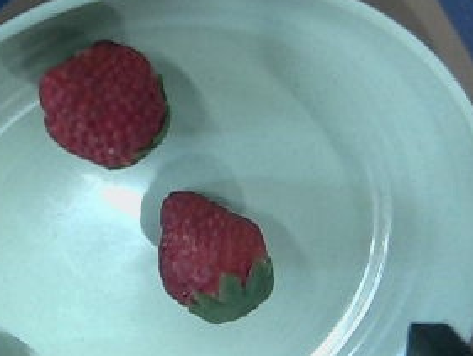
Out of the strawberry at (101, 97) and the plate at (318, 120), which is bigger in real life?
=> plate
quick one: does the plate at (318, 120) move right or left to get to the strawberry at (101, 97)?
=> left
